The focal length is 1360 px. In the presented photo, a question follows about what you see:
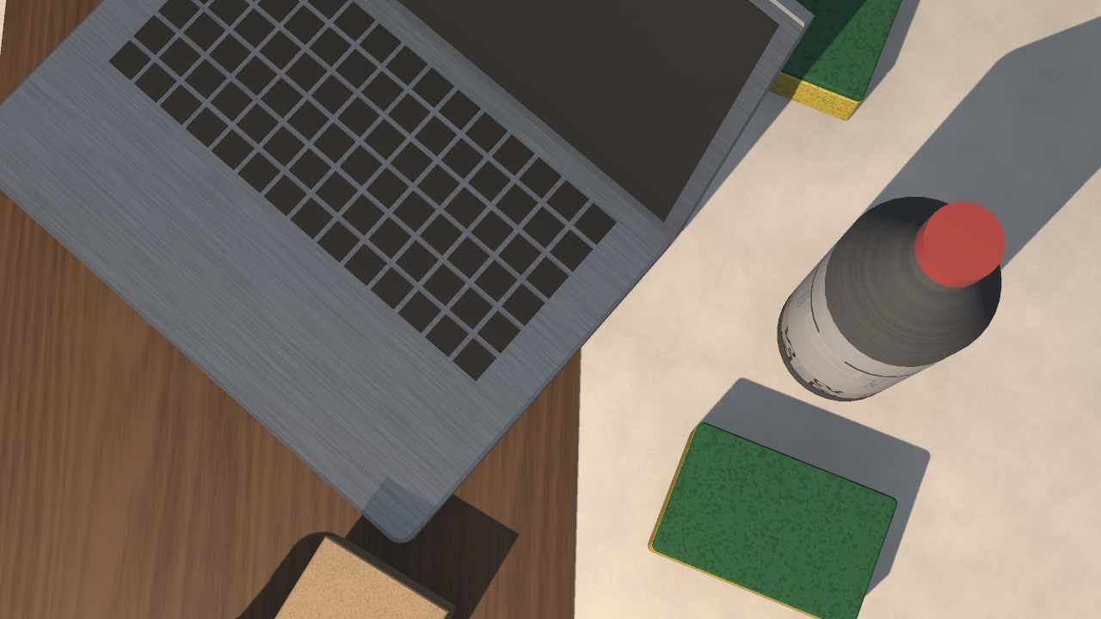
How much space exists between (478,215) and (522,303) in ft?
0.172

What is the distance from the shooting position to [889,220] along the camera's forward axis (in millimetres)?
551

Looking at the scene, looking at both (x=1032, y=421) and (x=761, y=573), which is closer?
(x=761, y=573)

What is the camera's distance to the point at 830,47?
70.3 centimetres

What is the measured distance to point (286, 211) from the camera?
0.714 meters

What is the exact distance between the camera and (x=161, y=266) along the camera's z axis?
0.710 meters

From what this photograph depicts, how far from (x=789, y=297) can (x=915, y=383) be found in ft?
0.262

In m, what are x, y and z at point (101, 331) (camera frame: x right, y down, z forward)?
(-0.236, 0.012, 0.716)

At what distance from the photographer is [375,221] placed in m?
0.713

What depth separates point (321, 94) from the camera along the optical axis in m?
0.725

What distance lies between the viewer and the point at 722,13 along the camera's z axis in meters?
0.561

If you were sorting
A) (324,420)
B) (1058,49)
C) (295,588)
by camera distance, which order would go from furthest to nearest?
1. (1058,49)
2. (324,420)
3. (295,588)

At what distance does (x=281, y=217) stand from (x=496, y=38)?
0.147 meters

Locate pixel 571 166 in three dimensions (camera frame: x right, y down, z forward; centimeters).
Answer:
(1.1, -7.6, 71.9)

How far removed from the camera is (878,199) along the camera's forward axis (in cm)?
72.8

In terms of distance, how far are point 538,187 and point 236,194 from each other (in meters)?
0.159

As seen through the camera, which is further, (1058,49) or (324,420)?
(1058,49)
